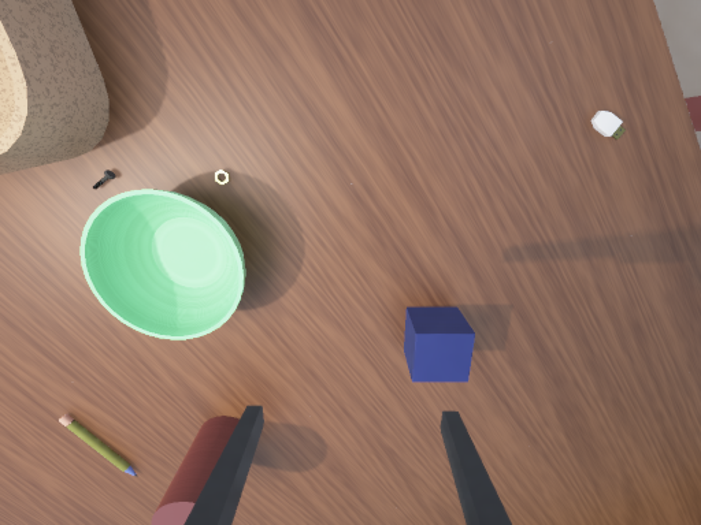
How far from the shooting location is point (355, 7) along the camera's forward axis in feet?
0.68

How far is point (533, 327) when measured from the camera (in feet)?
0.94

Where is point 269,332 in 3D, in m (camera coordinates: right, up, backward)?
(-0.073, -0.064, -0.289)

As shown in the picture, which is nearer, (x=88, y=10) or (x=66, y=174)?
(x=88, y=10)

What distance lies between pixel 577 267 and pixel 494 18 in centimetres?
19.8

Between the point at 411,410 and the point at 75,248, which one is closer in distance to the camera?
the point at 75,248

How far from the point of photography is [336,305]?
280 mm

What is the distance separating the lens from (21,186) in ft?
0.81

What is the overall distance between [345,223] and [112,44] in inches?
7.79

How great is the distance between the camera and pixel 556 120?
23.1cm

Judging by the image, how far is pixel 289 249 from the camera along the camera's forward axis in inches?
10.35

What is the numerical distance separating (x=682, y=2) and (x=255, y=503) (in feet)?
2.29

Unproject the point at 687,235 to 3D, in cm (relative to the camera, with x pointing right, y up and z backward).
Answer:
(27.3, 2.2, -25.9)

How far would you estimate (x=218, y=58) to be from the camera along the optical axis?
8.58 inches

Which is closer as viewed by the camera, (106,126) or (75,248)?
(106,126)

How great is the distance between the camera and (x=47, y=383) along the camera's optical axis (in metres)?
0.31

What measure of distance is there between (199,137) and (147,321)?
14.5cm
